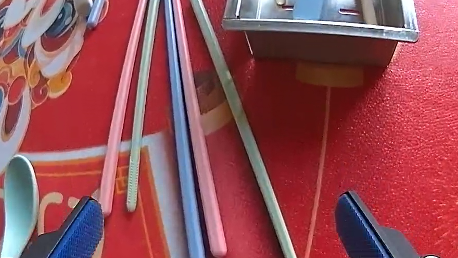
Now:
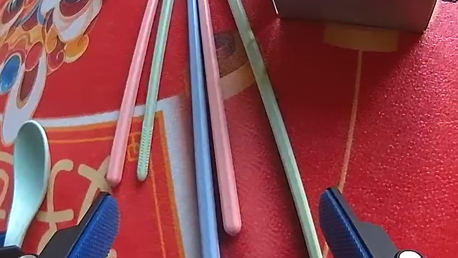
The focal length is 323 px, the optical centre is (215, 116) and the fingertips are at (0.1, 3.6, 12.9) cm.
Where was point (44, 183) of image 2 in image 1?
[34, 215]
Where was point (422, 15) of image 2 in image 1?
[385, 55]
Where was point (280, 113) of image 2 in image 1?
[257, 147]
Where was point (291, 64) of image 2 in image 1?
[266, 101]
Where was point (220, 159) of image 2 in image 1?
[204, 188]
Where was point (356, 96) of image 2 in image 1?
[325, 129]
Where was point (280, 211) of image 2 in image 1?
[261, 234]
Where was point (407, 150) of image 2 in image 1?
[373, 174]
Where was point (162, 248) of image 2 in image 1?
out of view
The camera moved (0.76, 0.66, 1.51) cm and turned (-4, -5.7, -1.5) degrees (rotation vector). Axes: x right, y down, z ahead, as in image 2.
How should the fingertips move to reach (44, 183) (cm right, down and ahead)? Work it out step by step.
In image 1: (34, 215)
Lens distortion: too large to triangulate
Estimated depth ≈ 18.5 cm
Right of the camera ≈ -11.1 cm
Down from the camera ≈ 4.3 cm
Offset = (right, down, depth) - fingertips = (-11.1, 4.3, 18.5) - (0.1, 3.6, 12.9) = (-11.2, 0.7, 5.6) cm
Is that point where the fingertips would close? no
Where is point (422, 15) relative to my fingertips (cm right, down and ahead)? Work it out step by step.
In image 1: (385, 55)
Lens distortion: too large to triangulate
Estimated depth ≈ 12.4 cm
Right of the camera ≈ 9.8 cm
Down from the camera ≈ -4.8 cm
Offset = (right, down, depth) - fingertips = (9.8, -4.8, 12.4) - (0.1, 3.6, 12.9) = (9.7, -8.4, -0.5) cm
Is that point where the fingertips would close? no
